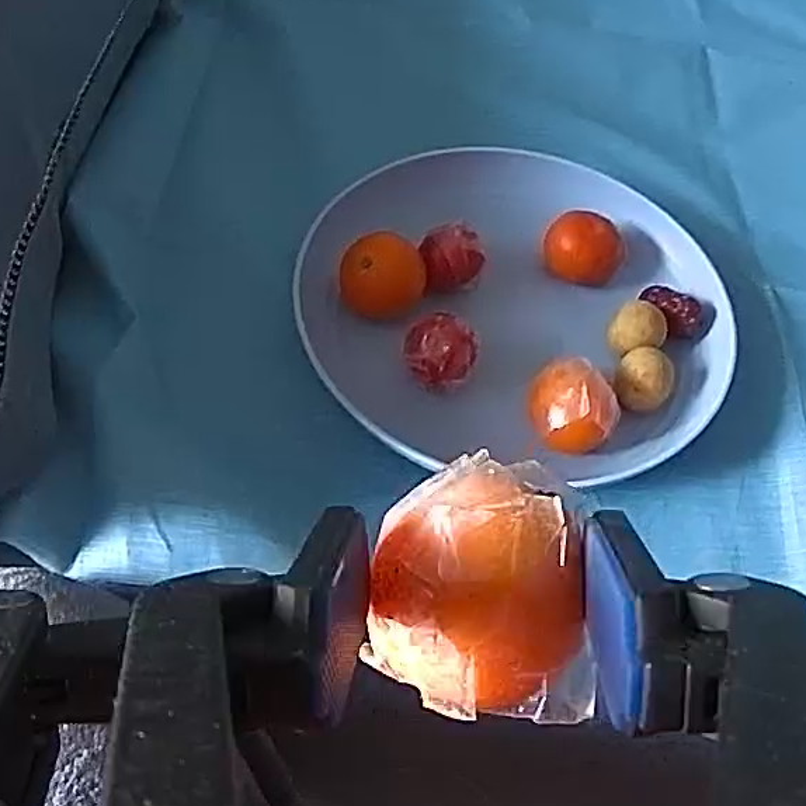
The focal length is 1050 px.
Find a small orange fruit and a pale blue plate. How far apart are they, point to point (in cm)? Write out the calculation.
Small orange fruit: pixel (382, 271), depth ~ 44.5 cm
Pale blue plate: pixel (523, 315), depth ~ 46.9 cm
Gap in the image plane ~ 6.4 cm
Depth gap = 46.9 - 44.5 = 2.4 cm
Distance = sqrt(gap in the image plane**2 + depth gap**2) = sqrt(6.4**2 + 2.4**2) = 6.8 cm
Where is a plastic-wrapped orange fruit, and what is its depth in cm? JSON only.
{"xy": [476, 569], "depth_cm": 13.7}
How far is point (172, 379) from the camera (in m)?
0.408
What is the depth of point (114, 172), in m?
0.491
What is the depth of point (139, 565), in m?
0.350
